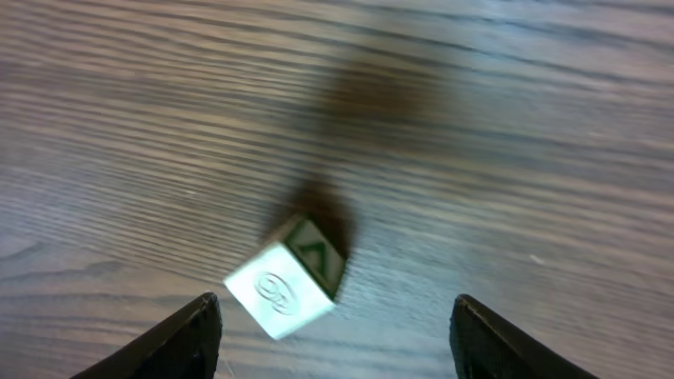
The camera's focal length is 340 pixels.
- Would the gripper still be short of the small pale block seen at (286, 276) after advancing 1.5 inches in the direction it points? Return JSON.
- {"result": false}
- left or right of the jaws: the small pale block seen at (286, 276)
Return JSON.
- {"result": "left"}
